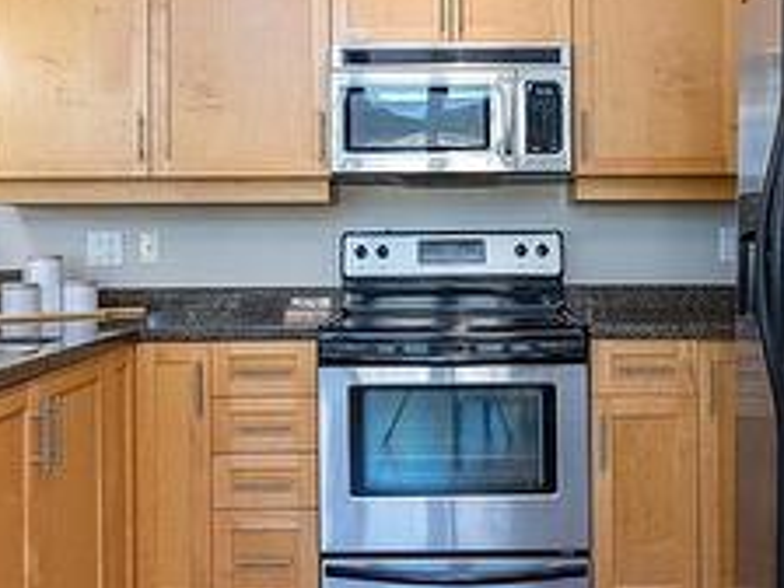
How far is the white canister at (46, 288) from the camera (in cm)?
365.2
